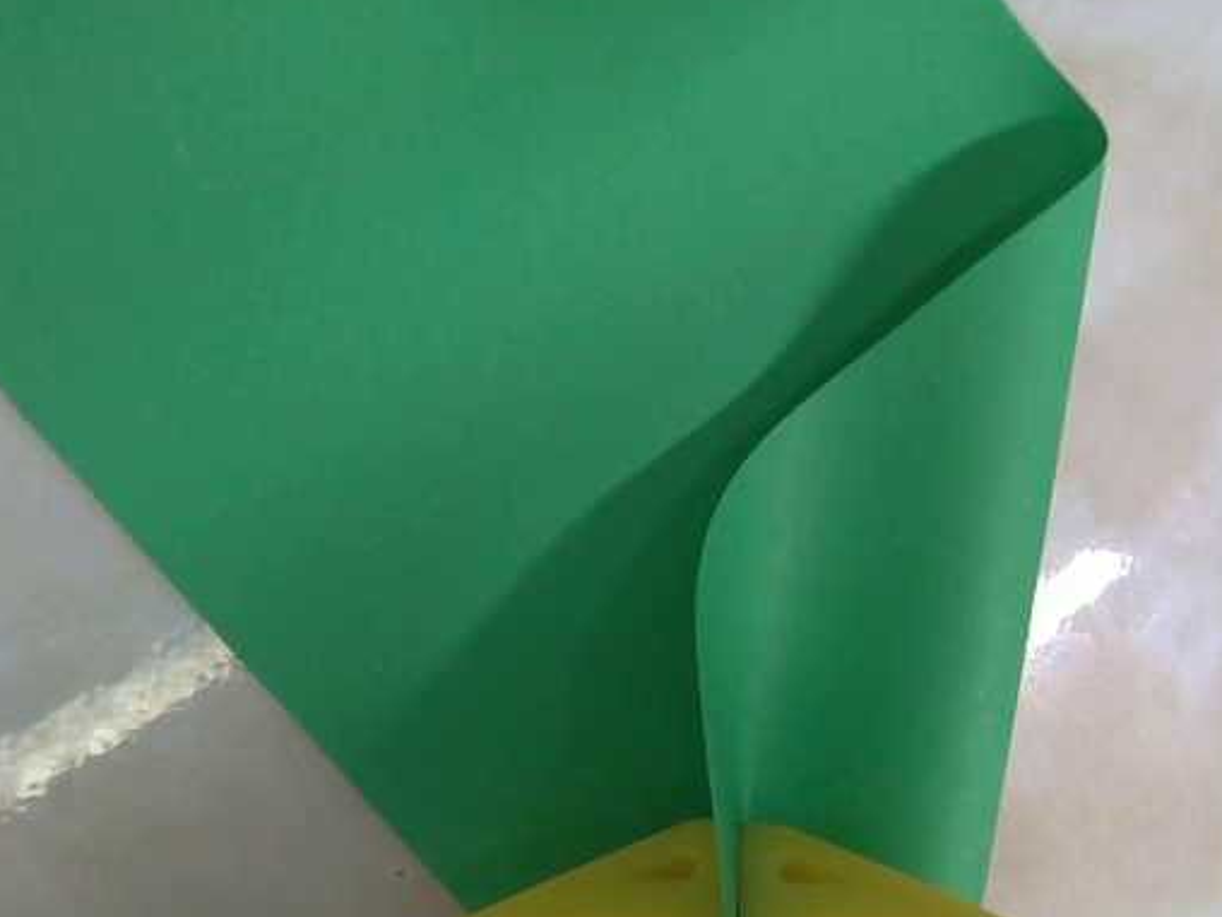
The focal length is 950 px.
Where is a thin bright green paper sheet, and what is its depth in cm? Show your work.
Pixel: (552, 330)
Edge pixels: (32, 422), (1059, 422)
Span in the image = 1059 - 32 = 1027 px
True span ~ 9.5 cm
Depth = focal length * true span / span in the image = 950 * 9.5 / 1027 = 8.8 cm
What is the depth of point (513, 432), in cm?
8.6
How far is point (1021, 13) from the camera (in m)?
0.097
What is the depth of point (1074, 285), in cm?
10.0
